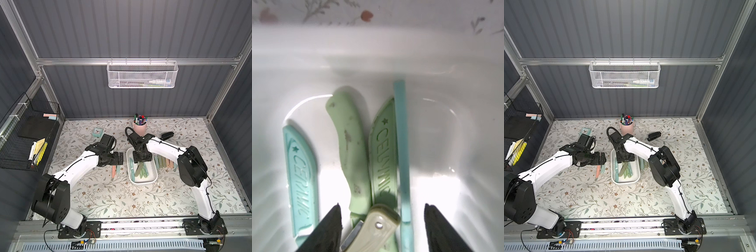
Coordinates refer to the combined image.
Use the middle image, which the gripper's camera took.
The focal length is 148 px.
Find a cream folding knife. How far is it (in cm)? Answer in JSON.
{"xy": [375, 230], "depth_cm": 10.5}
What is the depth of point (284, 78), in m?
0.09
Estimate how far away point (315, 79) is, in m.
0.09
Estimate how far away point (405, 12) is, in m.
0.09
